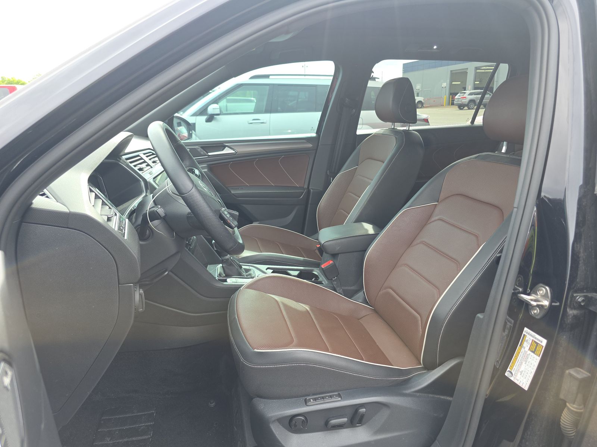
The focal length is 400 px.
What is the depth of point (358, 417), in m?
0.909
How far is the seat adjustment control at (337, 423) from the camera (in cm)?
90.9
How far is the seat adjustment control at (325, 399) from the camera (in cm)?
89.9
